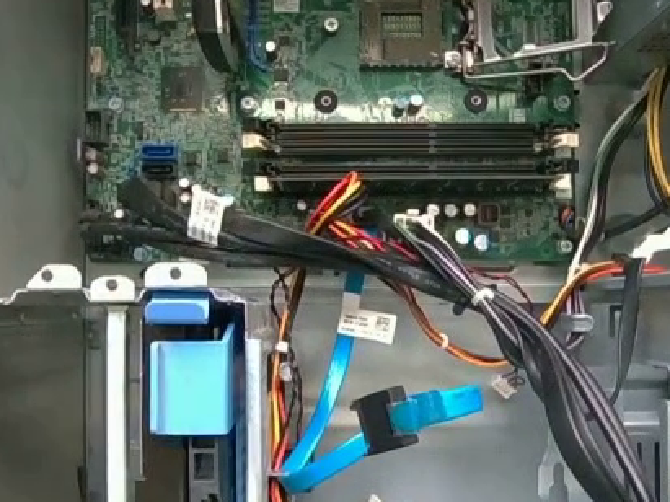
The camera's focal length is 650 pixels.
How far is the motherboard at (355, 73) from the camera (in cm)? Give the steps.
True size ≈ 24.3 cm
Endpoints: (89, 63), (574, 82)
Apparent size = √((574 − 89)² + (82 − 63)²) = 485 px
Depth = focal length × true size ÷ apparent size = 650 × 24.3 ÷ 485 = 32.6 cm
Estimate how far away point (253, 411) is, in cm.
19.1
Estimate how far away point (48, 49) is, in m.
0.277
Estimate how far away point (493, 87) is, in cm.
32.4
